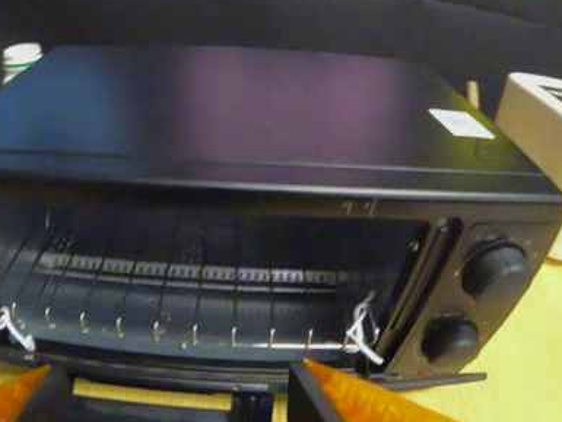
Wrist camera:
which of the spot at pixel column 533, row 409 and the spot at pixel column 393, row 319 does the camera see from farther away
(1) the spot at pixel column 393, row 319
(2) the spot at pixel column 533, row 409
(2) the spot at pixel column 533, row 409
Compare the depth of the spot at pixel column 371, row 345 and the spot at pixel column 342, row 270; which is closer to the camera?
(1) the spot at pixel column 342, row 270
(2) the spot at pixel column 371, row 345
(2) the spot at pixel column 371, row 345
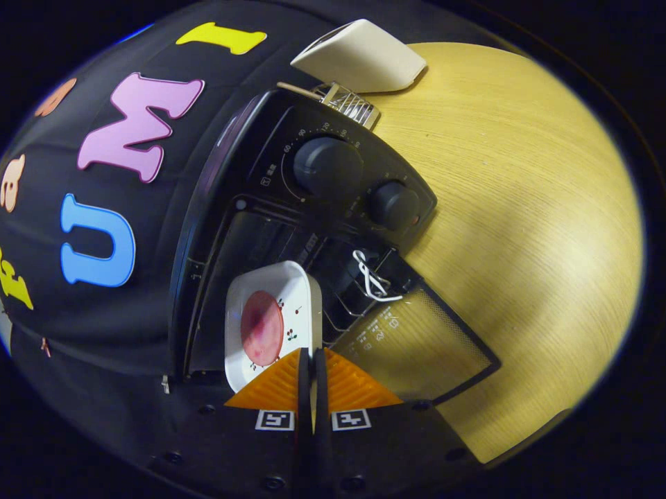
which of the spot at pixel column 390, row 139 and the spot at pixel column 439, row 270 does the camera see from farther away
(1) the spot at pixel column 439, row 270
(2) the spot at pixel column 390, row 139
(2) the spot at pixel column 390, row 139
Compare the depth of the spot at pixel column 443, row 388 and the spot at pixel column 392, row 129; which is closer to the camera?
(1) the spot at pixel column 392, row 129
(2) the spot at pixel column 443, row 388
(2) the spot at pixel column 443, row 388
